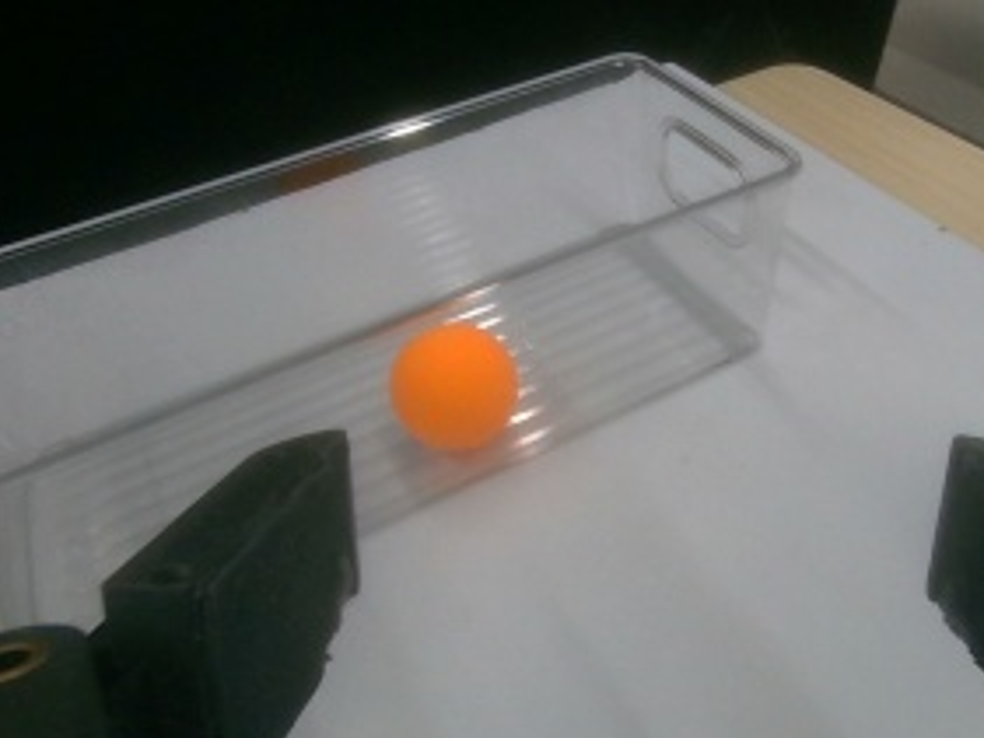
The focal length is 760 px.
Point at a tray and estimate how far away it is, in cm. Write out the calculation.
Location: (75, 369)
Edges: (257, 171), (370, 528)
Size in the image = sqrt((370 - 257)**2 + (528 - 171)**2) = 374 px
Actual size ~ 11.9 cm
Distance from the camera = focal length * actual size / size in the image = 760 * 11.9 / 374 = 24.2 cm
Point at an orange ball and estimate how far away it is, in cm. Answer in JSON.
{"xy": [453, 375], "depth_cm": 21.3}
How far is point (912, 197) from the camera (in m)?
0.37
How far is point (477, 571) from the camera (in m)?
0.23
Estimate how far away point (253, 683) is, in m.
0.07
